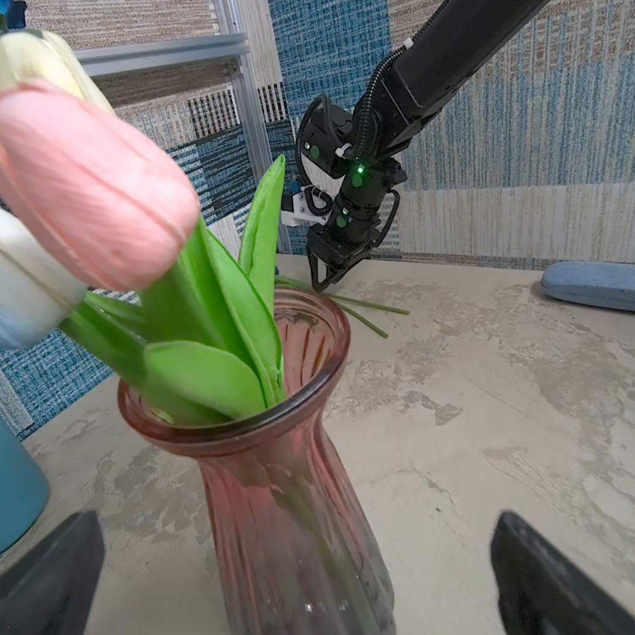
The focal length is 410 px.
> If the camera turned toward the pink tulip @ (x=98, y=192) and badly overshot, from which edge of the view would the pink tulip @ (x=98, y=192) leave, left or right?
right
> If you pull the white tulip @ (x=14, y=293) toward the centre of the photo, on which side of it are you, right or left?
right
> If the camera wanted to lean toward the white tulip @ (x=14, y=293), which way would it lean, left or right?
left
